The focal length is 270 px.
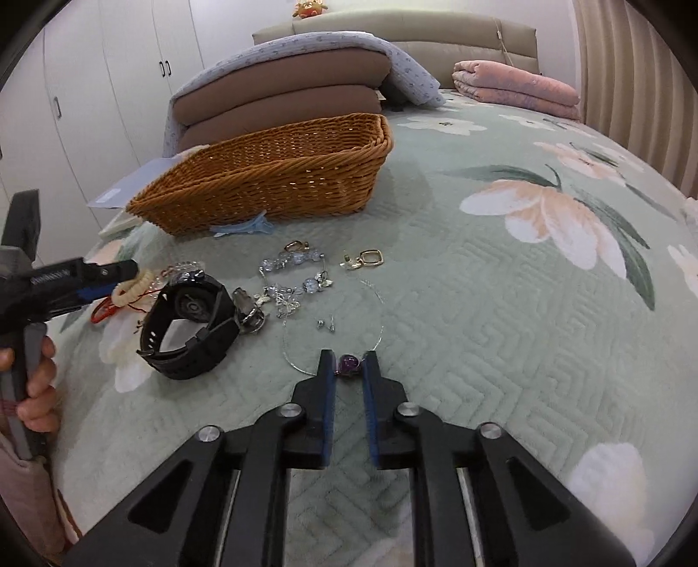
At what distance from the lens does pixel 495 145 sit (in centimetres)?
35.8

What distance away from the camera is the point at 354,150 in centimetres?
17.3

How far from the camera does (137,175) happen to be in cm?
41.7

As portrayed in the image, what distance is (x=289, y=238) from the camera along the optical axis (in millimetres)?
219

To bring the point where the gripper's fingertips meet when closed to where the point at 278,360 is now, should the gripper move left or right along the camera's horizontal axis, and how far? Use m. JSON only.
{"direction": "left", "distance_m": 0.039}

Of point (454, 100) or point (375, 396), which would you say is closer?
point (375, 396)

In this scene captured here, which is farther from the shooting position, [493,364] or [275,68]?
[275,68]

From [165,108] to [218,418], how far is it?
186.8 centimetres

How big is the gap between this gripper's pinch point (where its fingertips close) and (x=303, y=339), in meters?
0.032

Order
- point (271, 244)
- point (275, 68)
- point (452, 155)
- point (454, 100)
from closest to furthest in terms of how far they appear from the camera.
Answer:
point (271, 244) → point (452, 155) → point (275, 68) → point (454, 100)

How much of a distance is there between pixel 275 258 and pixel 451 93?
156.2cm

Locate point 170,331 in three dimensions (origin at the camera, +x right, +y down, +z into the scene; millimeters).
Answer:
(-131, 31, 165)

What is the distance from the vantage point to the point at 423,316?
145 millimetres

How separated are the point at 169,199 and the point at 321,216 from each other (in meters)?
0.145

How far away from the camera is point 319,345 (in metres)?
0.142

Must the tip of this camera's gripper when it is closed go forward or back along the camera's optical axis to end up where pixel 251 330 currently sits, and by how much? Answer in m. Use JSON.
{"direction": "forward", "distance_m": 0.023}

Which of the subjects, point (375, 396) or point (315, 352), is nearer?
point (375, 396)

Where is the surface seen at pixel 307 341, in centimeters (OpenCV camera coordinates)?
(-2.2, 2.8, 14.5)

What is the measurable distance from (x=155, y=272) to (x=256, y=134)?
231mm

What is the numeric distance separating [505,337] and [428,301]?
50 millimetres

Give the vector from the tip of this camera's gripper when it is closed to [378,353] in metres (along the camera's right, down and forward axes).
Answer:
(0.014, -0.004, 0.003)

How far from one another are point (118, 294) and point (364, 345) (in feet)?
0.773

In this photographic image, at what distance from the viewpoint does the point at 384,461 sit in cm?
6.5

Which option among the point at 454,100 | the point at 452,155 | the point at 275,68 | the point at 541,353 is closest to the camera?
the point at 541,353

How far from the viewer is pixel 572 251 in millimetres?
162

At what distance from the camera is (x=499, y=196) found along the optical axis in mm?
226

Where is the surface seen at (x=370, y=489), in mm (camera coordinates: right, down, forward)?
(9, 82, 88)
